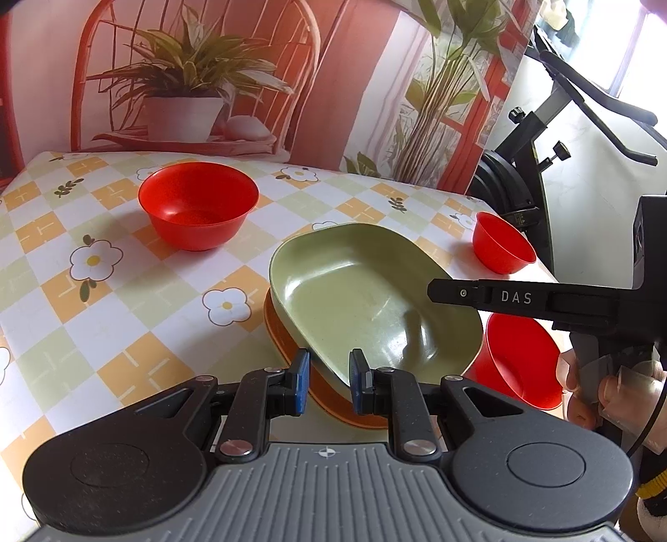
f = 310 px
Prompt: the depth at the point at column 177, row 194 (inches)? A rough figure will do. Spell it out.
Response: Twelve inches.

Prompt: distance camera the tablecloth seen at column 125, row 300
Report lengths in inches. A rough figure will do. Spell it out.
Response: Nine inches.

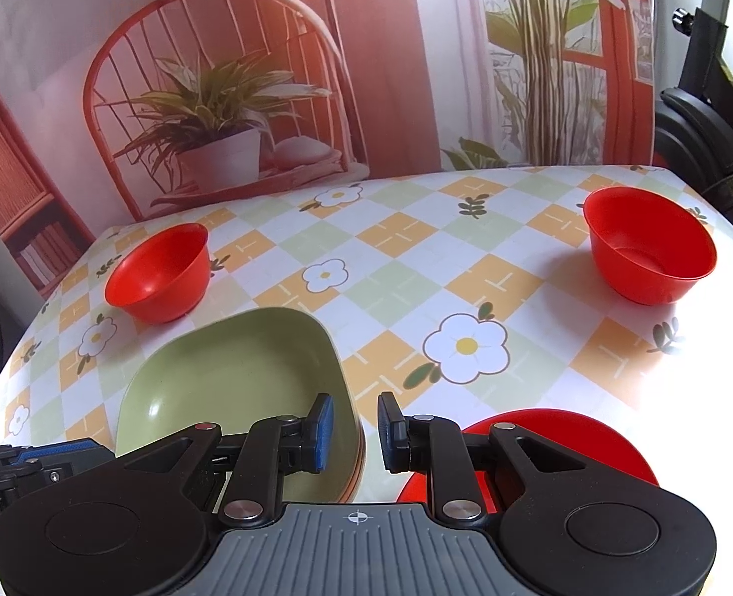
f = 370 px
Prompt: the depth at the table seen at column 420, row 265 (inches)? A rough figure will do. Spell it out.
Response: Twelve inches.

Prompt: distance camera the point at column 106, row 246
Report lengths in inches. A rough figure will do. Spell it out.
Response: Nineteen inches.

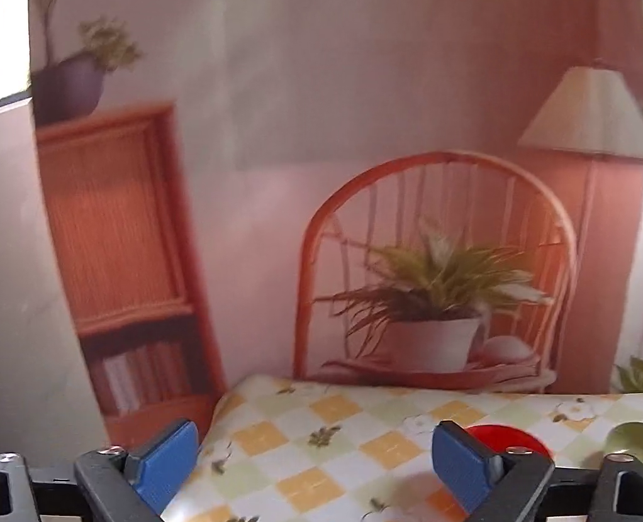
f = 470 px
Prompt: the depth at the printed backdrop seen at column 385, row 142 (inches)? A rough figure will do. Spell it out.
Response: Twenty-two inches.

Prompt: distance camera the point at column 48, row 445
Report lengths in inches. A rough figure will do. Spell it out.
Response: Forty-two inches.

